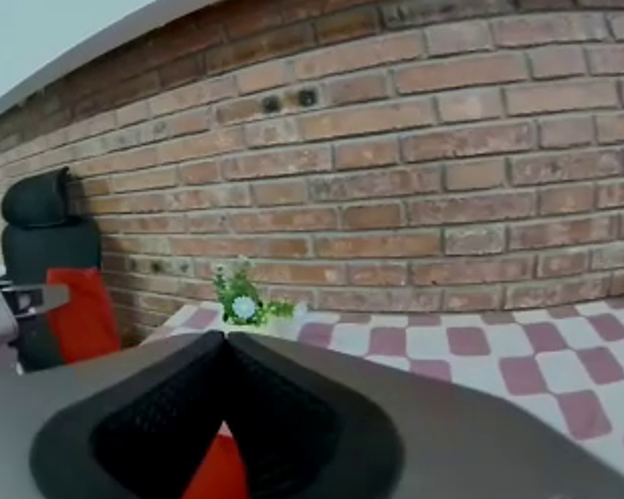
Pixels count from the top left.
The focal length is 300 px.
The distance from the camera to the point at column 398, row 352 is 0.544 metres.
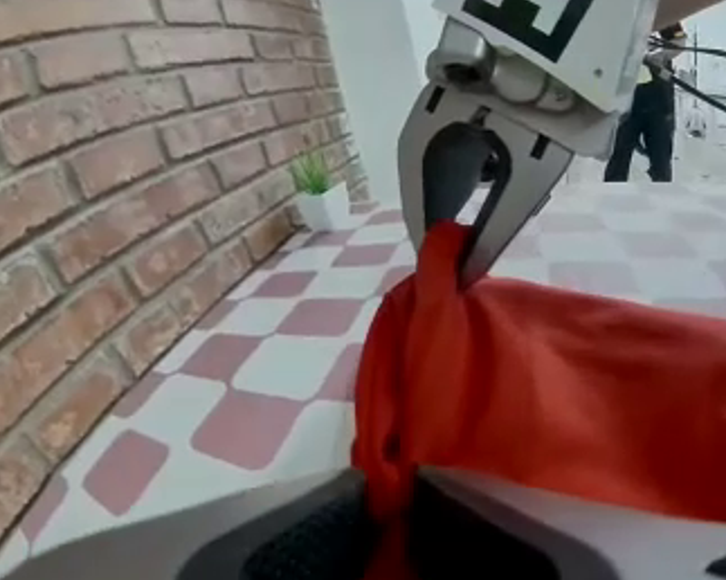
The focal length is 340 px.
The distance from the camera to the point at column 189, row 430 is 0.253 metres.
